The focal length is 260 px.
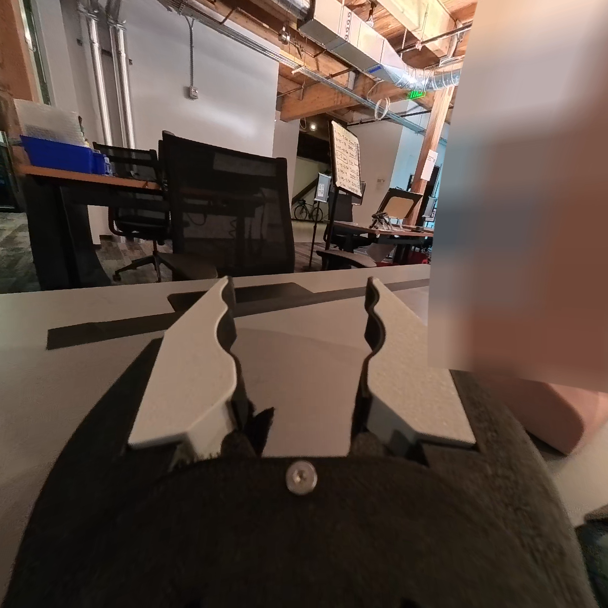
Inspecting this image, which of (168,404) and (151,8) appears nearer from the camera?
(168,404)

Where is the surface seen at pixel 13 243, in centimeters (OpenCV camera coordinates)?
(-328.8, -68.6, 288.7)

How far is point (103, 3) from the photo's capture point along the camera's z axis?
276.0cm

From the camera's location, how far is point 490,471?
0.180ft

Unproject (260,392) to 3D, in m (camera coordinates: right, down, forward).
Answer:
(-0.040, 0.082, 0.236)

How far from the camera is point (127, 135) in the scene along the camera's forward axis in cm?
324.5

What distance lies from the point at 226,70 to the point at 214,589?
521.1cm

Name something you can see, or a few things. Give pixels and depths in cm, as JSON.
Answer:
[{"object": "blue bin", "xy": [62, 154], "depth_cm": 105.7}, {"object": "whiteboard", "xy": [347, 158], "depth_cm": 128.7}]

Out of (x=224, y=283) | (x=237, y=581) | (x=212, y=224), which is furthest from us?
(x=212, y=224)

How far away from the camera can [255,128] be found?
14.053ft

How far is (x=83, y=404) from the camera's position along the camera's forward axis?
20.0cm

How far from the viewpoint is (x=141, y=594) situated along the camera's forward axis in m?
0.04

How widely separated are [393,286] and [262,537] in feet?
2.10

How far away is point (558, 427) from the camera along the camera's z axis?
208 millimetres

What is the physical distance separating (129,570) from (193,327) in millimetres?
66

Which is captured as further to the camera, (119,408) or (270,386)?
(270,386)

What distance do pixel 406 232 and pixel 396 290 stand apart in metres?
2.41

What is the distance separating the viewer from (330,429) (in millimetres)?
207
